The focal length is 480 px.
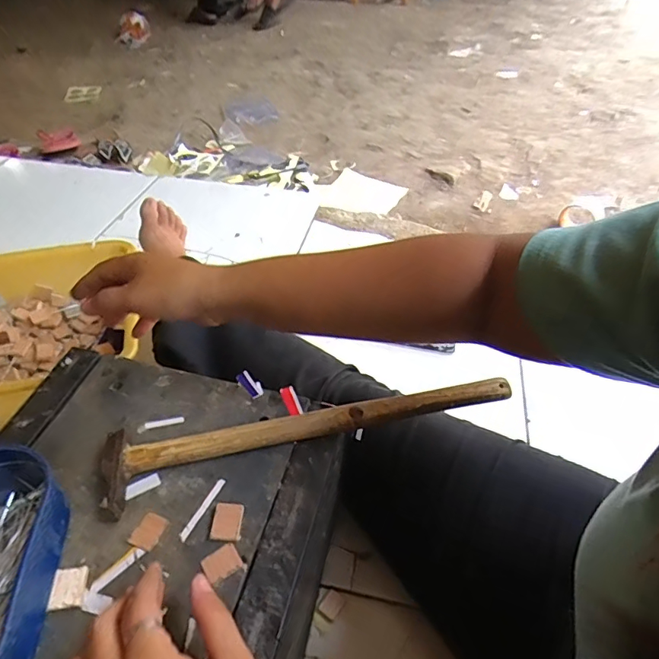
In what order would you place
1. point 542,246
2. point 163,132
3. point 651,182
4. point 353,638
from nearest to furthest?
point 542,246 < point 353,638 < point 651,182 < point 163,132

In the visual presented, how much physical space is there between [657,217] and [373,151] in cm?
123.8

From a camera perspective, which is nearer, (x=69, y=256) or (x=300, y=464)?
(x=300, y=464)

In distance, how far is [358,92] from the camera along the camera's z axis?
1.80m

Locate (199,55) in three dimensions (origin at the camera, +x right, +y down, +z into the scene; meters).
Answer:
(-0.565, -1.192, 2.074)

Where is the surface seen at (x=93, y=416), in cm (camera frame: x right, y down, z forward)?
(-20.0, 7.4, 40.4)

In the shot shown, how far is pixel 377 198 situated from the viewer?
1250mm

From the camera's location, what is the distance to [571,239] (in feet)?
0.91

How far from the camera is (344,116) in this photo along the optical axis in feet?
5.24

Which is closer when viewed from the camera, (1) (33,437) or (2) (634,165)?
(1) (33,437)

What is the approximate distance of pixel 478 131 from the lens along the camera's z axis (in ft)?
5.02

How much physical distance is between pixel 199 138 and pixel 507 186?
0.93m

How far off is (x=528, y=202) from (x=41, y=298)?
44.04 inches

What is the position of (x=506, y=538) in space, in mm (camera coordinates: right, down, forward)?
(147, 173, 395)

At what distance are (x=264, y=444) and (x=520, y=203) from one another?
3.622ft

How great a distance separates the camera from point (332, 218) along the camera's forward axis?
3.343 ft

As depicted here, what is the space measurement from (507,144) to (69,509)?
148.6 cm

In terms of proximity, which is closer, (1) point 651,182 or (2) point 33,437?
(2) point 33,437

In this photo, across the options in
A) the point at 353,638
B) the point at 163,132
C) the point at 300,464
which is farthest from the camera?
the point at 163,132

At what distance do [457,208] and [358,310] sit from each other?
3.070ft

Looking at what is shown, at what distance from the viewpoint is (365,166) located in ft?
4.38

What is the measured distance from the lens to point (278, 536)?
1.098 feet

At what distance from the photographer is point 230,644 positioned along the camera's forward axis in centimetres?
25.1
